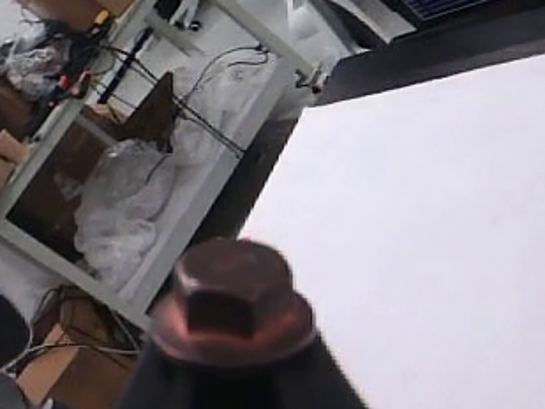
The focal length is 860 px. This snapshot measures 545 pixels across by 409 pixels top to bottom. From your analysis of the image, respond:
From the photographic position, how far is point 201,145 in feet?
7.85

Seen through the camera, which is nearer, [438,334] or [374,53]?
[438,334]

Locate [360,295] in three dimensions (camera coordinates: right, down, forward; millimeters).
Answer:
(59, 60, 592)

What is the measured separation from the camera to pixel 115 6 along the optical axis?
210.7 centimetres

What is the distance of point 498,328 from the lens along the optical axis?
1.582 ft

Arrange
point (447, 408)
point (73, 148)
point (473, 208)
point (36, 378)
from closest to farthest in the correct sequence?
1. point (447, 408)
2. point (473, 208)
3. point (36, 378)
4. point (73, 148)

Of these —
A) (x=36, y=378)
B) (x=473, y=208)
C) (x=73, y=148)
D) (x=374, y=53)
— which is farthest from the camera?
(x=73, y=148)

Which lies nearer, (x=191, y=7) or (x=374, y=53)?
(x=374, y=53)

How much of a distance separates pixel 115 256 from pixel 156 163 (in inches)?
11.50

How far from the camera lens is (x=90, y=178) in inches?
97.09

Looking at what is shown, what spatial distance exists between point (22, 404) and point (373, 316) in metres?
2.03

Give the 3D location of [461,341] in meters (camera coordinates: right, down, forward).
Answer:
(0.104, 0.075, 0.497)

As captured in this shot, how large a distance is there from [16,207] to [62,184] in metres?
0.20

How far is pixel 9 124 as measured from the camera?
2.10m

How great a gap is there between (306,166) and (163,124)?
1753 millimetres

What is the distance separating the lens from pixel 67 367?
209.5 cm

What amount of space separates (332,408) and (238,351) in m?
0.01

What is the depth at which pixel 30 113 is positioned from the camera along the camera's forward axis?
2.14 m

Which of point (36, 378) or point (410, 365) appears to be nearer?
point (410, 365)

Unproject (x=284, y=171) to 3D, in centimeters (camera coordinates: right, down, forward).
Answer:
(1.1, -3.0, 79.5)

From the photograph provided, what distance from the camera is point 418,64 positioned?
2.410 ft

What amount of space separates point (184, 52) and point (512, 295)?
7.623ft

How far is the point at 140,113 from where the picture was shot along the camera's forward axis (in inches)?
97.93
